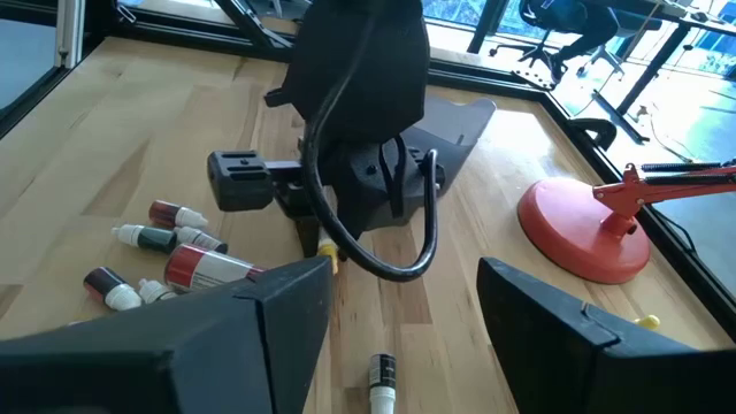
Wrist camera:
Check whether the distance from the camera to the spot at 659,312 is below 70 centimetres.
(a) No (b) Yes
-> b
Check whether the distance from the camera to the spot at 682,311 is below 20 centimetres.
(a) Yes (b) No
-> b
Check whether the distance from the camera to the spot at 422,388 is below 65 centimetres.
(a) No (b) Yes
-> b
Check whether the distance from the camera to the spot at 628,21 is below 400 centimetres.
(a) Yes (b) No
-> a
